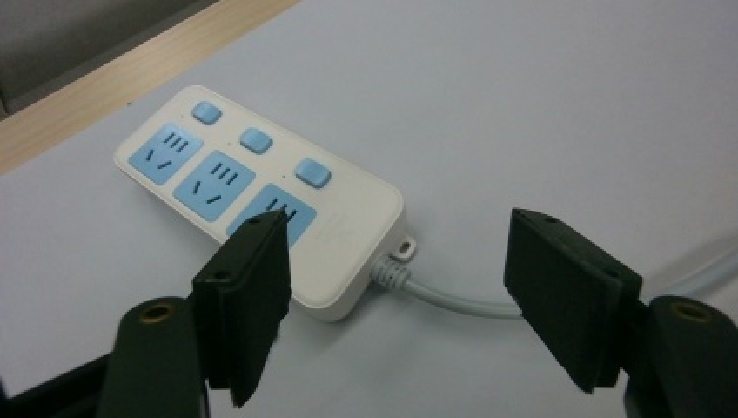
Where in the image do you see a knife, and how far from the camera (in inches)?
Not visible
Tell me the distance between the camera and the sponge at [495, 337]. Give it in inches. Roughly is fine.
Not in frame
